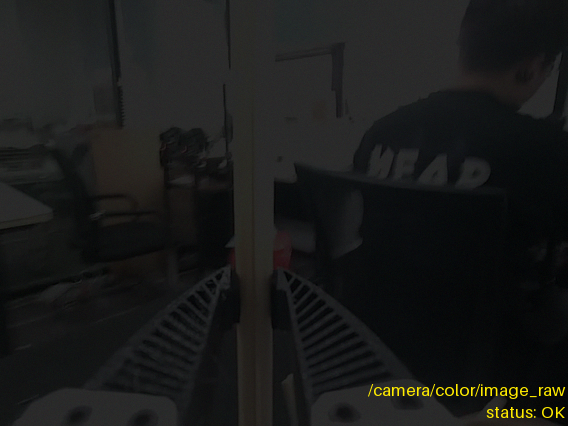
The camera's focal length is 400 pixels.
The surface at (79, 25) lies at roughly 7.6 ft from the camera.
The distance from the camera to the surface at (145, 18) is 8.2 ft.
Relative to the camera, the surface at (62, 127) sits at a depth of 7.5 ft.
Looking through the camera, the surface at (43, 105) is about 7.3 ft away.
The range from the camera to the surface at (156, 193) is 7.2 ft.
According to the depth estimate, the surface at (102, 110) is 8.0 ft from the camera.
